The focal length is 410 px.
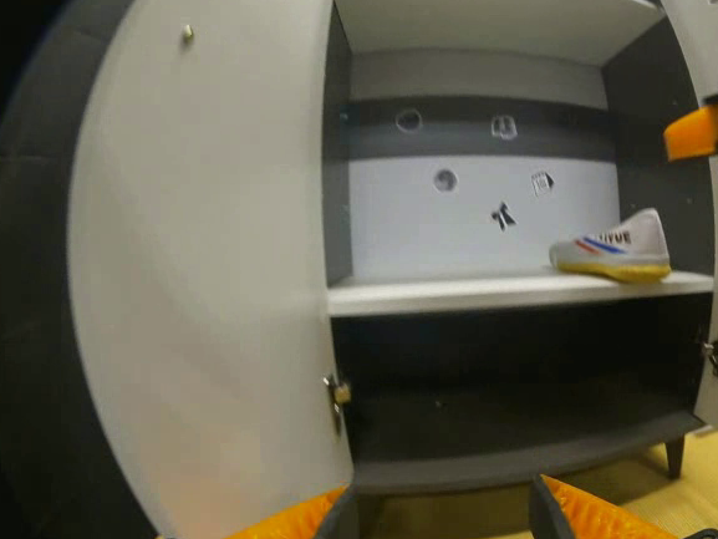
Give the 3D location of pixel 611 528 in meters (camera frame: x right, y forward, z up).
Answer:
(0.072, 0.077, -0.089)

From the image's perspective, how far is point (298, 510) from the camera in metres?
0.12

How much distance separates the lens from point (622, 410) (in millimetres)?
444

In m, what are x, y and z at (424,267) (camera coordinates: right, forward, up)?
(0.118, 0.709, 0.006)

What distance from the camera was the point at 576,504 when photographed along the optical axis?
3.79 inches

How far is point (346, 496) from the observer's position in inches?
5.14

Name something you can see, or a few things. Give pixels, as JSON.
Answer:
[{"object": "shoe cabinet", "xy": [502, 468]}]

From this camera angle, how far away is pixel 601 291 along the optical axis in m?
0.36

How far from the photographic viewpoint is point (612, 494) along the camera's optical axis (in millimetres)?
385

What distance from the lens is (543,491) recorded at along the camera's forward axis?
0.366 feet

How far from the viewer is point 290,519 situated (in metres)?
0.11
